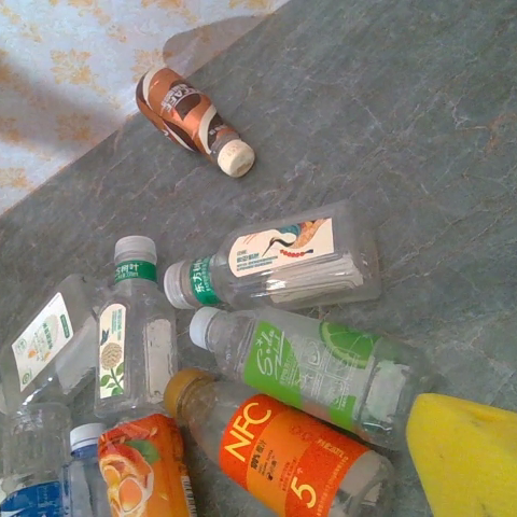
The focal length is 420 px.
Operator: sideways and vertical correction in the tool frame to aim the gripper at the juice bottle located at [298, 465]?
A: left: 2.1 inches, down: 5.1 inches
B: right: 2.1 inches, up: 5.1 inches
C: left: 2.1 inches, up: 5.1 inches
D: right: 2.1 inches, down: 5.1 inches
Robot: D
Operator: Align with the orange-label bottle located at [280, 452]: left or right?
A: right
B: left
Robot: A
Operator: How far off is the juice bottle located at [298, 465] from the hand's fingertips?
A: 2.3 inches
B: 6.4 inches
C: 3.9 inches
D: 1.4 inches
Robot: B
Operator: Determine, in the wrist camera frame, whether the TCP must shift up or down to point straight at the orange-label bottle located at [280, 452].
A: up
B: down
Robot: B
